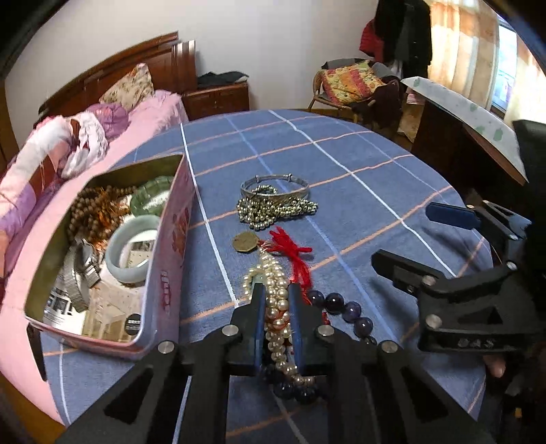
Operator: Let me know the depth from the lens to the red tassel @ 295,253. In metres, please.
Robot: Maybe 0.168 m.
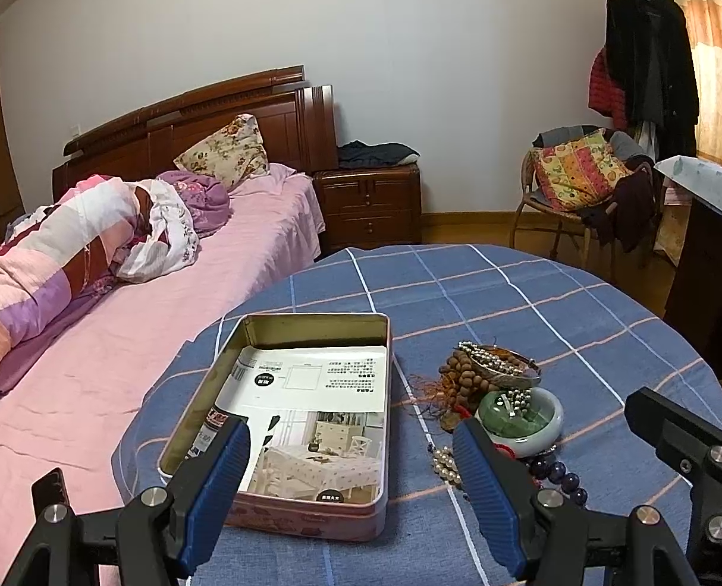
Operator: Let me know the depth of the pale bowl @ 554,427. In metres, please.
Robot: Maybe 0.222 m.
